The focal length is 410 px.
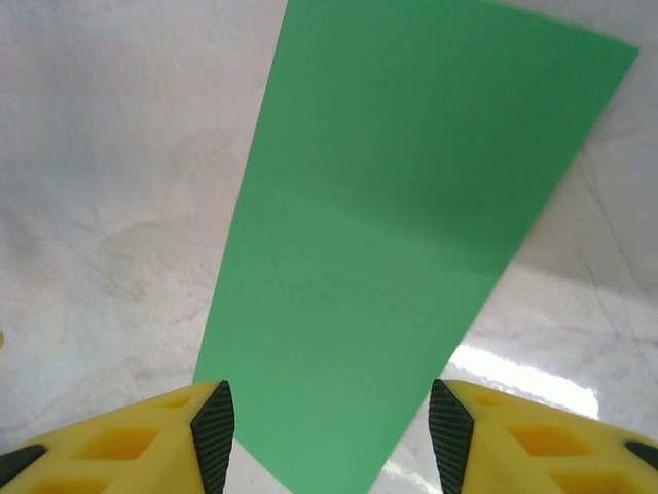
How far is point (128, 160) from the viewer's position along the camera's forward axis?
0.598 feet

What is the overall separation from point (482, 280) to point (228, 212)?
9.9 cm

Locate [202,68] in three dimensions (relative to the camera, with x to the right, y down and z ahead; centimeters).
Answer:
(-4.6, -6.8, 15.2)

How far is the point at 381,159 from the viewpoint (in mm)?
130

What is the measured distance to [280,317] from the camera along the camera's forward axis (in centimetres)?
16.7

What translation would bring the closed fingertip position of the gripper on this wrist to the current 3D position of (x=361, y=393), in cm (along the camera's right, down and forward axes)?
(1.3, 2.2, 6.6)

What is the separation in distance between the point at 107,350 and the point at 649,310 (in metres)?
0.249

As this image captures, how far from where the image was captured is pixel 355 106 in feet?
0.425

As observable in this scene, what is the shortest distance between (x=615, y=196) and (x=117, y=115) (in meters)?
0.188

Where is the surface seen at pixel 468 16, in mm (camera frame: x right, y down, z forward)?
(39, -63, 109)

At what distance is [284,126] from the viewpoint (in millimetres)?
143

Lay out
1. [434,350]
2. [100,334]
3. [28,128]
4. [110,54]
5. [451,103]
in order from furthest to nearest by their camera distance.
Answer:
1. [100,334]
2. [28,128]
3. [110,54]
4. [434,350]
5. [451,103]

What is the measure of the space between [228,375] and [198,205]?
0.265ft

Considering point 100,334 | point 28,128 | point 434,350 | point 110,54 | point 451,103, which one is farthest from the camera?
point 100,334

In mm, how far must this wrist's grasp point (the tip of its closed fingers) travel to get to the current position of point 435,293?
58

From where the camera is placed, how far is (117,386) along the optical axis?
0.776ft

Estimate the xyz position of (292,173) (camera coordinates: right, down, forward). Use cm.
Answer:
(-1.1, -2.7, 14.6)

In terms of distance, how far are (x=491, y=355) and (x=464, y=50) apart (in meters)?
0.093

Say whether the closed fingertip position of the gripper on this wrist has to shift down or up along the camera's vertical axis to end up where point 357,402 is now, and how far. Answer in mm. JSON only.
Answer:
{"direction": "down", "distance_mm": 27}

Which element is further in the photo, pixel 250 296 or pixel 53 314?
pixel 53 314

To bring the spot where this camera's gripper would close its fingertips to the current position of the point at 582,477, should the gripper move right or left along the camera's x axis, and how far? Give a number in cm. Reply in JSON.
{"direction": "right", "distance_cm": 3.5}

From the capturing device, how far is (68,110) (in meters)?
0.191

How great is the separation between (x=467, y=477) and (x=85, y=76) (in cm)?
20.8

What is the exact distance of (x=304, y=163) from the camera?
14.3 cm

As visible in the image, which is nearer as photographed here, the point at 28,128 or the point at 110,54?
the point at 110,54

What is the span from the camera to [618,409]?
11.9cm
